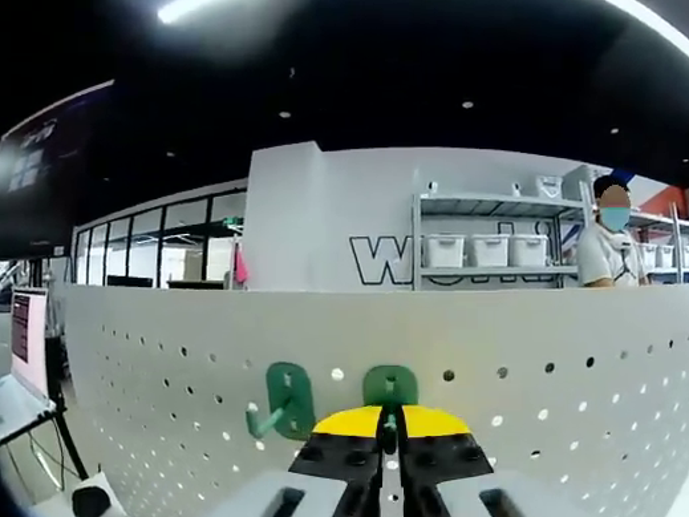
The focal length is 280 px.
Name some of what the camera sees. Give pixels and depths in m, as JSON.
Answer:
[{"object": "green plastic hook assembly", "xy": [390, 386], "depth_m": 0.114}]

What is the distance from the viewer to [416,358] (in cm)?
11.6

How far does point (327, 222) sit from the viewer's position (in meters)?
2.710

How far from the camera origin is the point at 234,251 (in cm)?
256.9

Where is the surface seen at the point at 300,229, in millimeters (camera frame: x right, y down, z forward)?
(-422, -279, 2660)

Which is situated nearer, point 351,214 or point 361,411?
point 361,411

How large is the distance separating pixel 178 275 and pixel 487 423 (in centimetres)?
447.9

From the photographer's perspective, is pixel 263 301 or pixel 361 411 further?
pixel 263 301

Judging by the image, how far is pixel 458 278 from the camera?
7.602ft

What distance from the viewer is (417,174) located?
2.113 meters

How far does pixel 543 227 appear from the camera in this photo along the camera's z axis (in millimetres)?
2272

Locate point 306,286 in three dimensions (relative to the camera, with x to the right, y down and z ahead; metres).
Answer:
(-0.357, 0.253, 2.563)

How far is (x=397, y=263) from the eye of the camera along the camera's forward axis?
255.2cm

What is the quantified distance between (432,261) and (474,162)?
130.6 cm

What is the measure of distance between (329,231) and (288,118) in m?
1.268

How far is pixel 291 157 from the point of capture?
2818 millimetres

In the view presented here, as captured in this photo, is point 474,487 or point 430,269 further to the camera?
point 430,269

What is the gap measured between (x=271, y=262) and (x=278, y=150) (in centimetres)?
122.2
